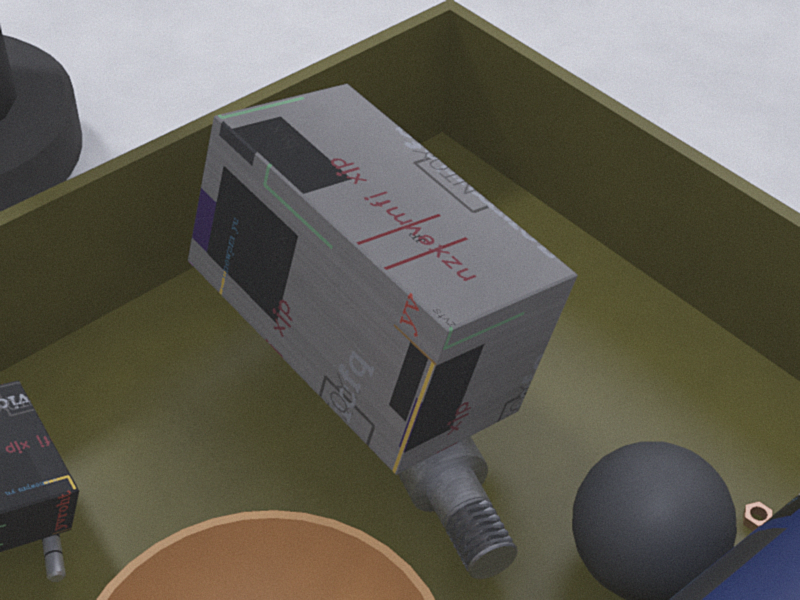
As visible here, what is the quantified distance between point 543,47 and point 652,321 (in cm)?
21.5

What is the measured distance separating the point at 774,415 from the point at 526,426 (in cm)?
10.2

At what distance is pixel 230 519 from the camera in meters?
0.426

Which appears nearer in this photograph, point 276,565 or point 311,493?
point 276,565

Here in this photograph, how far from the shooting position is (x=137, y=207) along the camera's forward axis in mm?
524

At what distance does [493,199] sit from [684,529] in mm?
232

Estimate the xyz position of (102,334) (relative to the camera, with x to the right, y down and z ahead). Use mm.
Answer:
(-127, 15, 540)

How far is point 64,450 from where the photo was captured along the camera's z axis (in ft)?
1.627

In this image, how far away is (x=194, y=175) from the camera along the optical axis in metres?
0.537

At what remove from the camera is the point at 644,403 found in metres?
0.520

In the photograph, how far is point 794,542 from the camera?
371mm

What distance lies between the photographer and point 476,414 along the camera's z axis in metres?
0.459

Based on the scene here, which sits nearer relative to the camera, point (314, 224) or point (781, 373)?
point (314, 224)

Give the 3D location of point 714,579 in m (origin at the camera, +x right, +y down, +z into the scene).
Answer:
(0.091, 0.081, 0.367)

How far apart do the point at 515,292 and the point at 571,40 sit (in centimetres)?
32.4

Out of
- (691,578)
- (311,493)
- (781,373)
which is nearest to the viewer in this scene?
(691,578)

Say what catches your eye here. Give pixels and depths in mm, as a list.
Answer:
- ball [652, 520]: 418 mm
- nut [757, 510]: 481 mm

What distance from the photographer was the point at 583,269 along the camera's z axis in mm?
575
